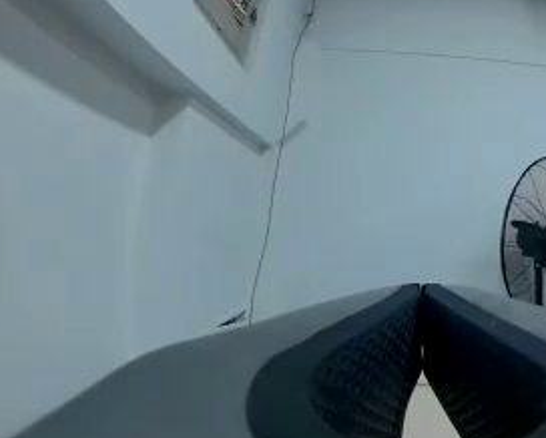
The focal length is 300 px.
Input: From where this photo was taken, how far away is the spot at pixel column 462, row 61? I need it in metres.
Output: Close to 1.422 m.
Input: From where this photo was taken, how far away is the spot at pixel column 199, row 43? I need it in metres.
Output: Close to 0.913 m.
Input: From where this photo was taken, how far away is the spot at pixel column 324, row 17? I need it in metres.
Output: Close to 1.716 m.
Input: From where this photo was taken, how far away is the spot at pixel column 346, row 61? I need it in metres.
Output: Close to 1.667 m.
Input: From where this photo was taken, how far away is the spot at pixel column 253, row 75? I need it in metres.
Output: Close to 1.309 m.
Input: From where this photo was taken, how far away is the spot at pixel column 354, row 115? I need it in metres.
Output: Close to 1.647 m.
